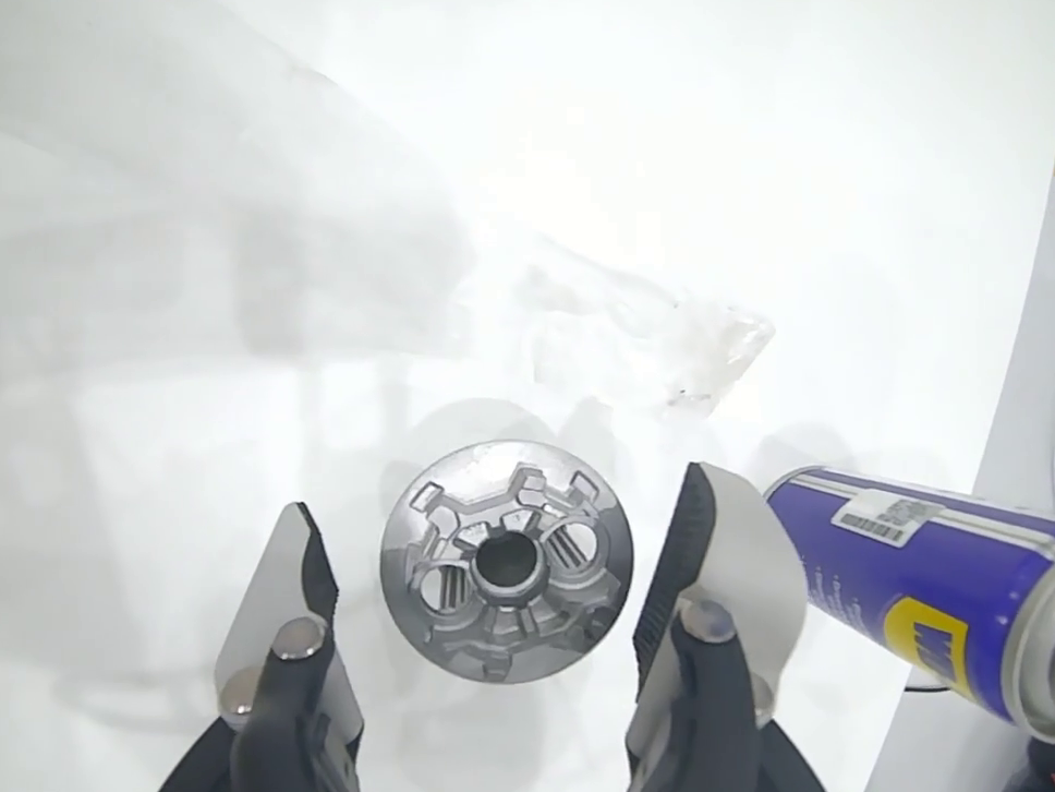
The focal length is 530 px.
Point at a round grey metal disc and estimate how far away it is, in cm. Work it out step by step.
Position in the image: (508, 579)
Endpoints: (380, 561), (632, 561)
Size in pixels = 632 - 380 = 252 px
Real size ≈ 5.4 cm
Depth = focal length × real size / size in pixels = 530 × 5.4 / 252 = 11.4 cm
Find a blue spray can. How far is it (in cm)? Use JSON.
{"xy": [923, 584], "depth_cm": 11.6}
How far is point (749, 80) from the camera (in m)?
0.15
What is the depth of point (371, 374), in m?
0.16
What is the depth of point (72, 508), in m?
0.16
